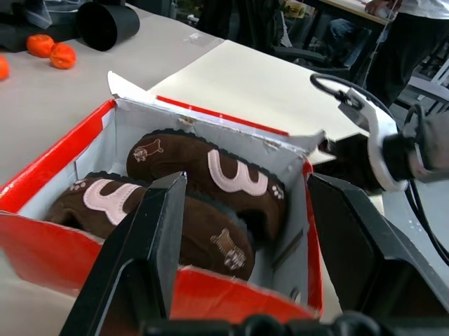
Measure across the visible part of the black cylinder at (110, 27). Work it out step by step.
Real size ≈ 10.8 cm
Edge pixels: (77, 24), (136, 31)
Size in pixels = √((136 - 77)² + (31 - 24)²) = 59 px
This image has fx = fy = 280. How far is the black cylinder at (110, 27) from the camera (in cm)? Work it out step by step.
Depth = focal length × real size / size in pixels = 280 × 10.8 / 59 = 51.3 cm
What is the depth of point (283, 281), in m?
0.206
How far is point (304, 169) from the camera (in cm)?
24.4
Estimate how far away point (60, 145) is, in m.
0.185
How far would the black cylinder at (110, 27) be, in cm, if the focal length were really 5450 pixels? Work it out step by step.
Depth = focal length × real size / size in pixels = 5450 × 10.8 / 59 = 997.6 cm
